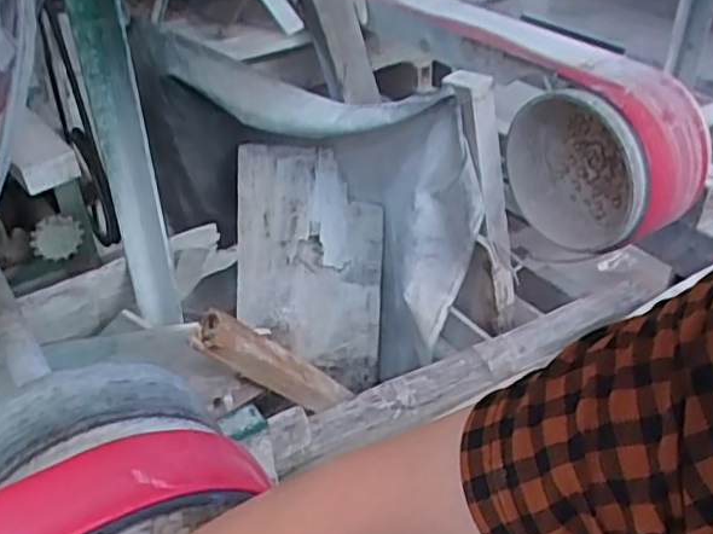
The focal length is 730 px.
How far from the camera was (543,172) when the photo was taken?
4.462 feet

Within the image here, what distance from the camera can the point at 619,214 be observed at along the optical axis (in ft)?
4.028

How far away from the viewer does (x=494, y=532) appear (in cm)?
28.4

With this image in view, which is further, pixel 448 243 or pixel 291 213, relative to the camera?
pixel 291 213

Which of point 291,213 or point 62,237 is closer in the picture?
point 62,237

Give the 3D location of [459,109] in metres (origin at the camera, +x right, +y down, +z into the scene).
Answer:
(0.174, -0.266, 1.236)

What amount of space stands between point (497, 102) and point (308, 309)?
0.575 metres

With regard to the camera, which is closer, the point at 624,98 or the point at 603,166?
the point at 624,98

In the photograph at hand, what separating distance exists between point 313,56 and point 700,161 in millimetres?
805

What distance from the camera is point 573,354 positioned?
0.291m

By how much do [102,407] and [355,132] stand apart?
36.41 inches

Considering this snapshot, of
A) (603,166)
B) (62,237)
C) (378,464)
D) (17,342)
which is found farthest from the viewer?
(603,166)

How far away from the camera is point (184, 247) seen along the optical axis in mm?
1089

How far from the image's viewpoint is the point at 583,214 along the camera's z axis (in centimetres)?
133.0

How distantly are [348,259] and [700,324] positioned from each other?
1.289 m

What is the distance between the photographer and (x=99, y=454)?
0.545 m

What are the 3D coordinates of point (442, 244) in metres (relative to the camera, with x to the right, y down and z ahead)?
(0.158, -0.041, 1.338)

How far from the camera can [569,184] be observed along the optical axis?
1.339 metres

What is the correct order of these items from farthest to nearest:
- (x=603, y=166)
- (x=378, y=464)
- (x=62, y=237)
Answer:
(x=603, y=166), (x=62, y=237), (x=378, y=464)

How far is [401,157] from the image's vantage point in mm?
1385

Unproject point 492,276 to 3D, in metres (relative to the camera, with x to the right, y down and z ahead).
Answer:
(0.259, 0.017, 1.394)

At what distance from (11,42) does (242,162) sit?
0.778 metres

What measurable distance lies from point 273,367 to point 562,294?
1027mm
